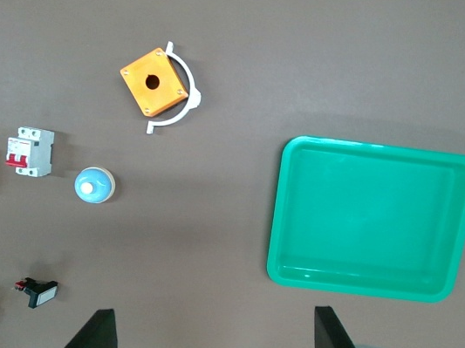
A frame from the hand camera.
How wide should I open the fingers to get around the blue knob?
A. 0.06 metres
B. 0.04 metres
A.

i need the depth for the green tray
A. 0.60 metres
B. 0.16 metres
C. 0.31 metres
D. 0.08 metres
A.

